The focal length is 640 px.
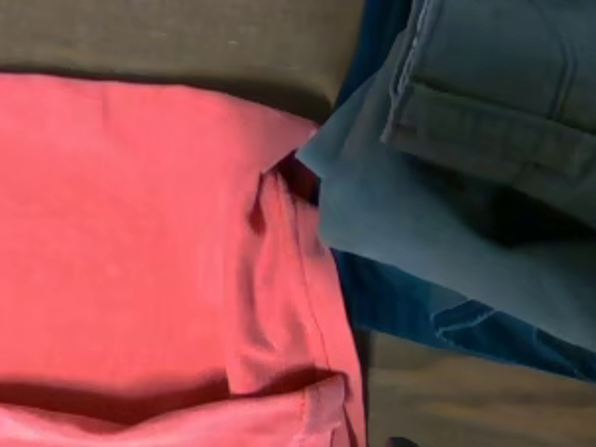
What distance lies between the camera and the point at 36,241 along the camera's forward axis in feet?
0.910

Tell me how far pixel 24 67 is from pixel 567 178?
22.6 centimetres

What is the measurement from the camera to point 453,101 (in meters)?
0.175

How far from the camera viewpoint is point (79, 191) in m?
0.280

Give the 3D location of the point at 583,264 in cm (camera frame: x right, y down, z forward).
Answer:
(7.7, 1.2, 19.6)

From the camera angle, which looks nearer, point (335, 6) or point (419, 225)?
point (419, 225)

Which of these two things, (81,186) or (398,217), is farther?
(81,186)

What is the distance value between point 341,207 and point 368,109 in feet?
0.104

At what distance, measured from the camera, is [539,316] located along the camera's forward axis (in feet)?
0.633

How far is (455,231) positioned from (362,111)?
0.048 meters

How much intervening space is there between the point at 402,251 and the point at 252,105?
0.114m

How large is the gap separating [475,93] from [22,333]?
0.213 meters

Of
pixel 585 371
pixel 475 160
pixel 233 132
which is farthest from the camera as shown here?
pixel 233 132

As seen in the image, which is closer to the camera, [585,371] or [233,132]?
[585,371]

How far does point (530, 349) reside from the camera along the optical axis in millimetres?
250

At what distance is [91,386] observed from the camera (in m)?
0.276

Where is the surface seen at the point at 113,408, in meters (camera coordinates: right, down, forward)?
(-0.083, 0.084, 0.276)

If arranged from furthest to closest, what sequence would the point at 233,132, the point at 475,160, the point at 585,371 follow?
the point at 233,132 > the point at 585,371 > the point at 475,160

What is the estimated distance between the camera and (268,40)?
0.288 meters

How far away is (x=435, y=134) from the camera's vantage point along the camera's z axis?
179 mm

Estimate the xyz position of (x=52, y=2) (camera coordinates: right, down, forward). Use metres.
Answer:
(-0.113, -0.102, 0.283)

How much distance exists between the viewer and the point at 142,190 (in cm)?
28.2
